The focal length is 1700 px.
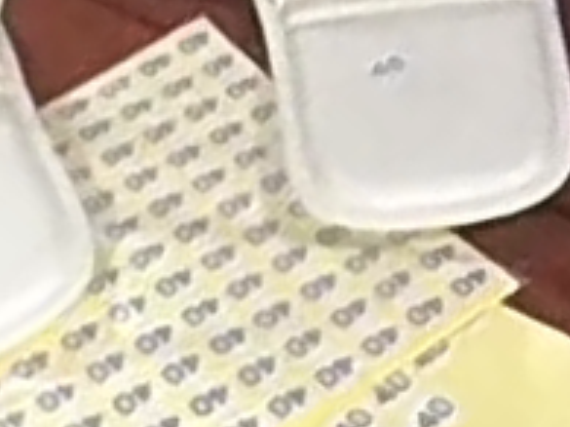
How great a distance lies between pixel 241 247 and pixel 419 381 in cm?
7.2

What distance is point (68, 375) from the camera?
436 mm

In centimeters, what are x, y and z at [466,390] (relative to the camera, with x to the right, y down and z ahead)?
(4.3, 4.2, 40.8)

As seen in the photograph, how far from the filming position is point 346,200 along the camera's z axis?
0.450 m

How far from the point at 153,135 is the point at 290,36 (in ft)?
0.169

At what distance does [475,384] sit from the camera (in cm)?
40.8

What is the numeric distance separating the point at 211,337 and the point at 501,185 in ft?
0.279

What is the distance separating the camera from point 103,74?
0.524 meters

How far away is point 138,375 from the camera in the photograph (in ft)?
1.412

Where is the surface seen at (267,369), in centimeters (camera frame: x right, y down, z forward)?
(-0.4, 3.9, 42.7)

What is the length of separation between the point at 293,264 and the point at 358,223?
20 mm

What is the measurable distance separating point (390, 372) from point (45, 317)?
0.306ft

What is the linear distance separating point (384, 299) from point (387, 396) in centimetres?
3.1

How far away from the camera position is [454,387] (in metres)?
0.410

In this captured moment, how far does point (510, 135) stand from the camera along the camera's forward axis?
0.459 meters

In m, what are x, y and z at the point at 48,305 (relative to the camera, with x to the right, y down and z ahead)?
(-0.061, 0.024, 0.452)

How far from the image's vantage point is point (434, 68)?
1.590 feet

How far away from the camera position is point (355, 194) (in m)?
0.450
